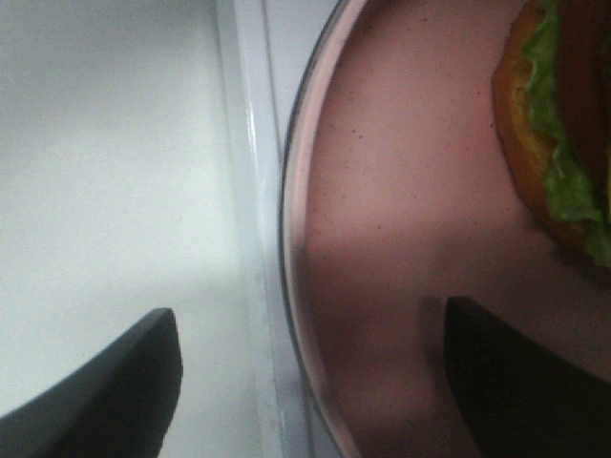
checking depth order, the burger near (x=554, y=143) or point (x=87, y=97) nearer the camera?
burger near (x=554, y=143)
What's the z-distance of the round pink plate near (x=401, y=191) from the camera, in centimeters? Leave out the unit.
14.3
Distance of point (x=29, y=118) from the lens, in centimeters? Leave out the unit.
16.2
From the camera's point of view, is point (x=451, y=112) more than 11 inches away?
no
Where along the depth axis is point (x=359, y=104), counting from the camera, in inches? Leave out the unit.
5.4
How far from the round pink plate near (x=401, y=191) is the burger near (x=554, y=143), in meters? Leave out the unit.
0.042
